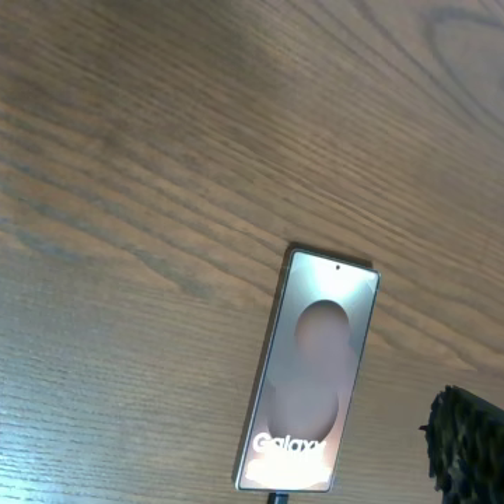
* **the phone near (328,286) horizontal side vs hand:** right
